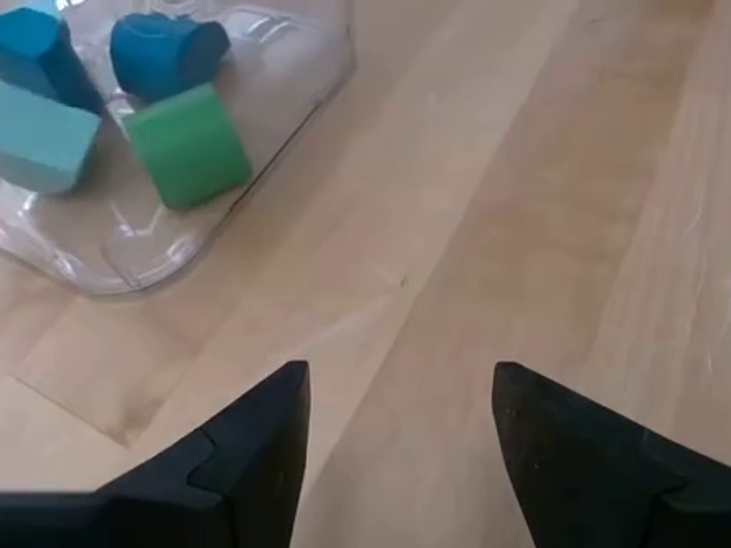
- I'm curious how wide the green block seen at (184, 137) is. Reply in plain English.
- From the image, the width of the green block seen at (184, 137) is estimated at 0.030 m.
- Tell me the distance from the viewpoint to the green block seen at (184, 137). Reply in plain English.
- The distance between the camera and the green block seen at (184, 137) comes out to 0.164 m.
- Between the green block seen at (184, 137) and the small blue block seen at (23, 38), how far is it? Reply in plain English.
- From the small blue block seen at (23, 38) to the green block seen at (184, 137) it is 0.078 m.
